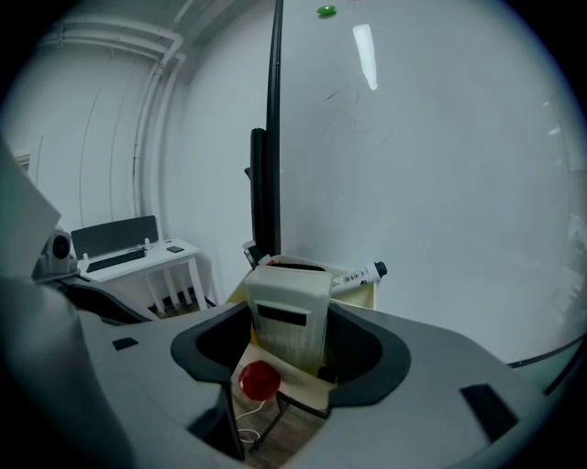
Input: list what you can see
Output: whiteboard, pale block, tray, markers, desk, keyboard, pipes, gripper jaws
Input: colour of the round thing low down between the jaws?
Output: It's red.
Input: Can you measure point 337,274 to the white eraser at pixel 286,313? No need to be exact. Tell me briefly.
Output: Close to 9cm.
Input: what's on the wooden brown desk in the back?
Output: desk is white, has a dark keyboard on it
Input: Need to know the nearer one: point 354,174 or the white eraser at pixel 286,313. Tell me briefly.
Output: The white eraser at pixel 286,313, I think.
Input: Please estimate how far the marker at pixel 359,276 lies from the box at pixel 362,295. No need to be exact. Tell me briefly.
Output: ~2cm
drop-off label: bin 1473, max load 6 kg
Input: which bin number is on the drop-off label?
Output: bin 1473
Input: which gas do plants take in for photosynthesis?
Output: carbon dioxide
